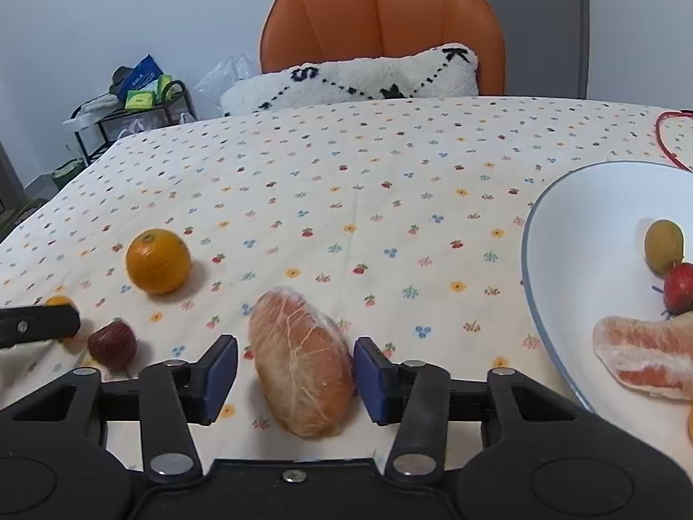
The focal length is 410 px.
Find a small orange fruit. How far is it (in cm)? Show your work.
Position in the image: (158, 256)
Edge pixels: (143, 233), (172, 291)
Apparent size = sqrt((172 - 143)^2 + (291 - 233)^2) = 65 px
True size: about 3.7 cm
Depth = focal length * true size / apparent size = 410 * 3.7 / 65 = 23.3 cm
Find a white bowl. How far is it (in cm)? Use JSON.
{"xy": [585, 269], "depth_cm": 16.8}
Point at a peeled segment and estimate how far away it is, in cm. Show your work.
Position in the image: (302, 359)
Edge pixels: (259, 377), (346, 346)
Apparent size = sqrt((346 - 259)^2 + (377 - 346)^2) = 92 px
True size: about 3.7 cm
Depth = focal length * true size / apparent size = 410 * 3.7 / 92 = 16.5 cm
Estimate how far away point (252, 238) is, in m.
0.263
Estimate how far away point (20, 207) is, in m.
2.333
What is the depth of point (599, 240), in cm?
17.6
